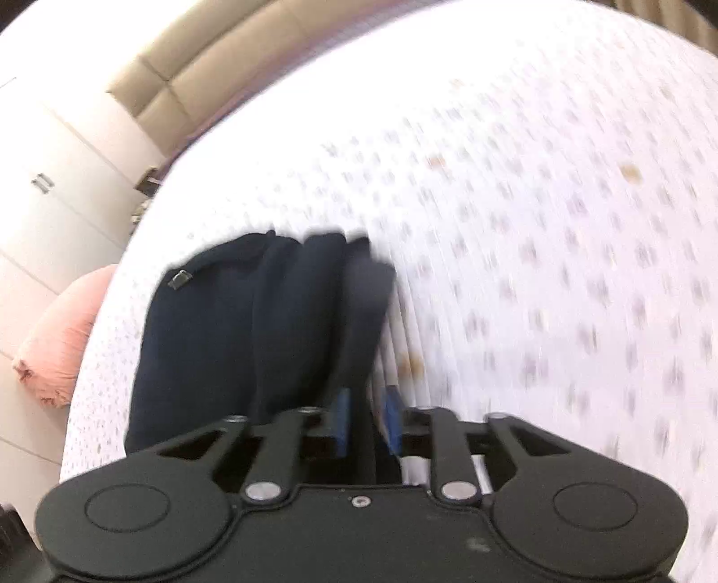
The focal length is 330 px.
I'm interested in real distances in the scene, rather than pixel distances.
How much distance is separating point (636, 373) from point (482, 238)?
17.8 centimetres

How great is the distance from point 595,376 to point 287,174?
562mm

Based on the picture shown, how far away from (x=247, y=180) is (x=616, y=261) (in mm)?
675

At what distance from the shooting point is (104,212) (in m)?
1.532

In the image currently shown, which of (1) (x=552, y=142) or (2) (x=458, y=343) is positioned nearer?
(2) (x=458, y=343)

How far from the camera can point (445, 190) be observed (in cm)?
33.9

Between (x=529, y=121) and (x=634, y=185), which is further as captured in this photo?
(x=529, y=121)

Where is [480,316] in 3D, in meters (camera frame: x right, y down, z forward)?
(0.093, 0.002, 0.251)

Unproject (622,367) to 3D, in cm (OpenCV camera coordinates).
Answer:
(17.8, 3.7, 17.5)

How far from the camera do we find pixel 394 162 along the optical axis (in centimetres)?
41.4

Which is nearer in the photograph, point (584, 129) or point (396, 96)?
point (584, 129)

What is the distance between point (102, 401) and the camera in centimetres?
54.8

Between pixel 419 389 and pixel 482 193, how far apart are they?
0.208 meters

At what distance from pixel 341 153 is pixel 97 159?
6.964ft

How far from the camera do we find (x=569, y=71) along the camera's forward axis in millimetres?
341

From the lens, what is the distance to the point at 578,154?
0.270 m

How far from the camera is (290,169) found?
0.564 metres

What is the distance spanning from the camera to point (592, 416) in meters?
0.173

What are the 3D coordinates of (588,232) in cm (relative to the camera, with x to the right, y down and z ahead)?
(19.3, -6.9, 23.1)

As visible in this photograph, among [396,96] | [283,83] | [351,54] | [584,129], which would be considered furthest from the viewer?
[283,83]

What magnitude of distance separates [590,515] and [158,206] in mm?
1407

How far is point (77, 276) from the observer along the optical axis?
129.1 centimetres

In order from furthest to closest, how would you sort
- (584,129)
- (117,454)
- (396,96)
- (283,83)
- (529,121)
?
(283,83), (396,96), (117,454), (529,121), (584,129)
